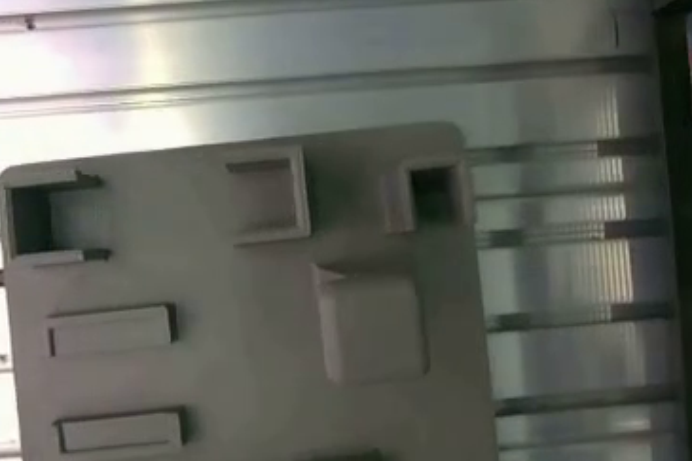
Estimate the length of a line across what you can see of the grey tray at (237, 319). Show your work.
Physical span ≈ 21.8 cm
Opposite edges: (15, 386), (487, 343)
Span in the image = √((487 − 15)² + (386 − 343)²) = 474 px
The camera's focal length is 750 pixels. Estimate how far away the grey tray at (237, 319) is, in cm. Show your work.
Depth = focal length × physical span ÷ span in the image = 750 × 21.8 ÷ 474 = 34.5 cm
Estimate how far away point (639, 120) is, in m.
0.36
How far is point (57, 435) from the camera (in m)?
0.33
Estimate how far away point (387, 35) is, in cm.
35.7
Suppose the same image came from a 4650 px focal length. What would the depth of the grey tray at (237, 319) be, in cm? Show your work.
Depth = focal length × physical span ÷ span in the image = 4650 × 21.8 ÷ 474 = 213.9 cm
